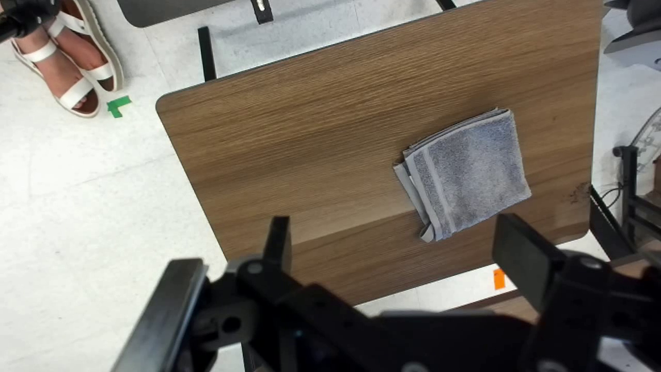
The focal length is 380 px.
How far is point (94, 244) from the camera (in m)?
1.329
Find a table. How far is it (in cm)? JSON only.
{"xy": [309, 139], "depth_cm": 56.7}
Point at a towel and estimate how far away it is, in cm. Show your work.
Pixel: (472, 167)
Endpoints: (409, 198), (520, 152)
Size in the image = √((520 − 409)² + (198 − 152)²) = 120 px
Physical size ≈ 19.0 cm
Depth = focal length × physical size ÷ size in the image = 380 × 19.0 ÷ 120 = 60.2 cm
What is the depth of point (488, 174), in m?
0.627
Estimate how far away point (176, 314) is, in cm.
9.2
